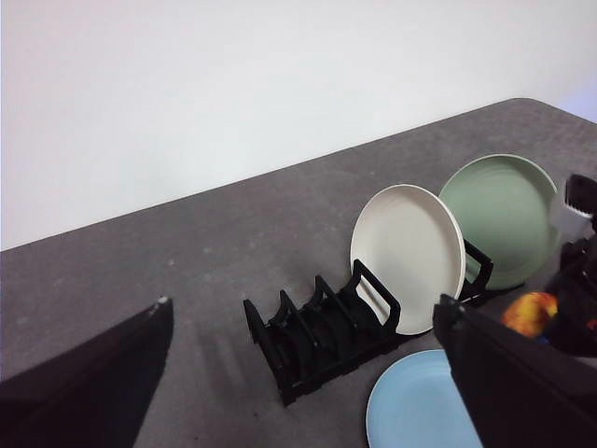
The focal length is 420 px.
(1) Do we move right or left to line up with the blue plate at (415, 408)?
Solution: Right.
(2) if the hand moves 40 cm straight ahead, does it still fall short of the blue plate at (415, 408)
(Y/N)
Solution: N
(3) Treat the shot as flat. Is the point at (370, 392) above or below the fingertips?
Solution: Below.
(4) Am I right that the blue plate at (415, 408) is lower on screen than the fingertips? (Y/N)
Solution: Y.
